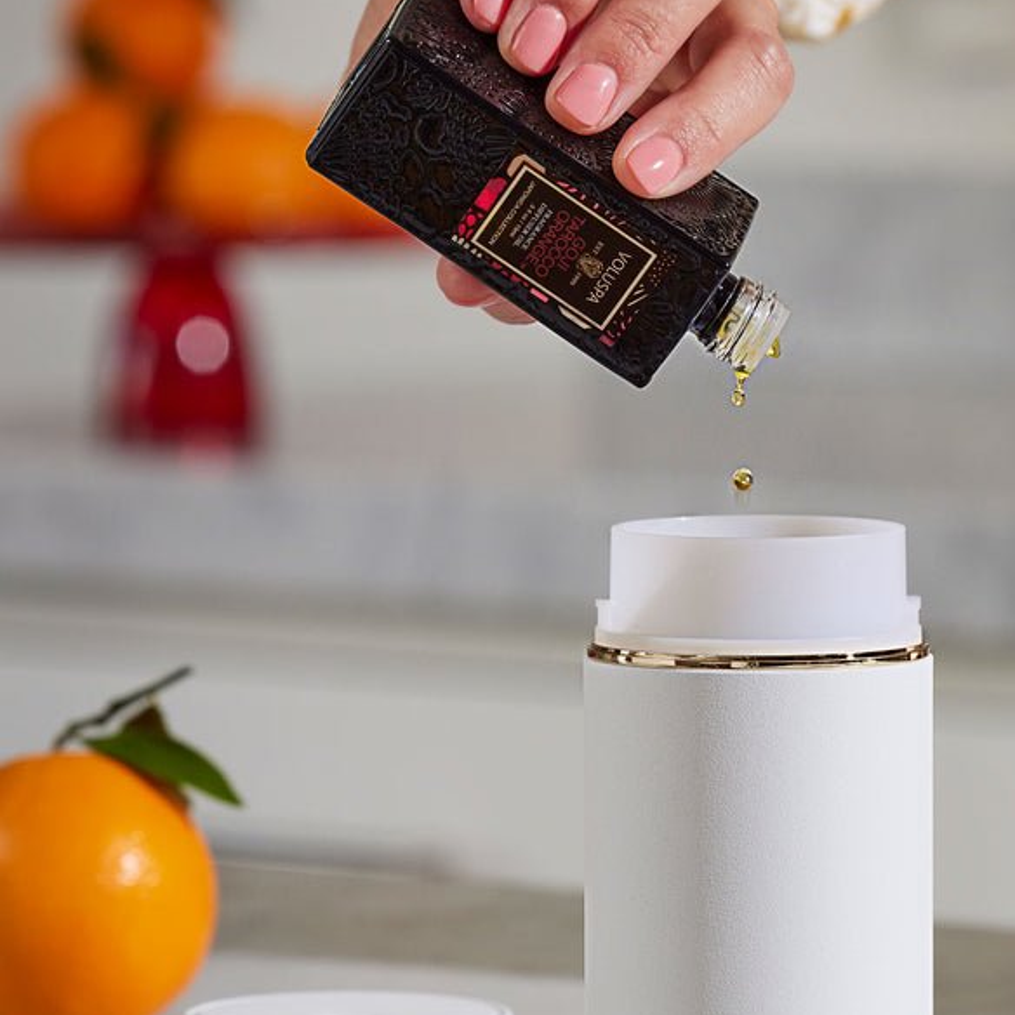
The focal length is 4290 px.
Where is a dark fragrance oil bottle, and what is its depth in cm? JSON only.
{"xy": [541, 199], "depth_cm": 93.1}
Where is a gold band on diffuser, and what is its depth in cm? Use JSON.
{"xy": [756, 661], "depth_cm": 89.3}
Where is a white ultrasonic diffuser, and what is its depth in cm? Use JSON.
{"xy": [756, 895], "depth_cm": 90.1}
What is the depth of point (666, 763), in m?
0.902
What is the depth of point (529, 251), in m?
0.934
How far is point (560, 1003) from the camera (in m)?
1.181
